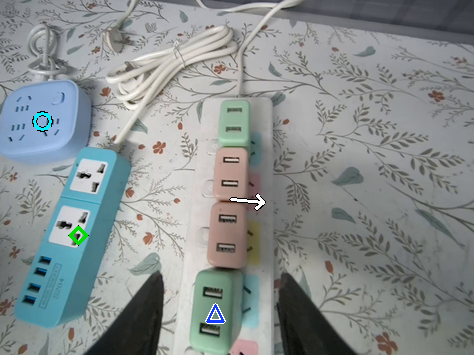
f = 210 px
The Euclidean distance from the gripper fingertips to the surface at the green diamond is 0.18 m.
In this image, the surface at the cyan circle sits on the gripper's left.
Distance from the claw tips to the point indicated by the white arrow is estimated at 0.11 m.
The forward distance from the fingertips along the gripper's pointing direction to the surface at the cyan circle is 0.19 m.
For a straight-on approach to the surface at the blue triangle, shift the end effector 0.00 m to the left and 0.05 m down.
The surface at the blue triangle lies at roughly 0.13 m from the camera.
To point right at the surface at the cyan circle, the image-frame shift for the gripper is up.
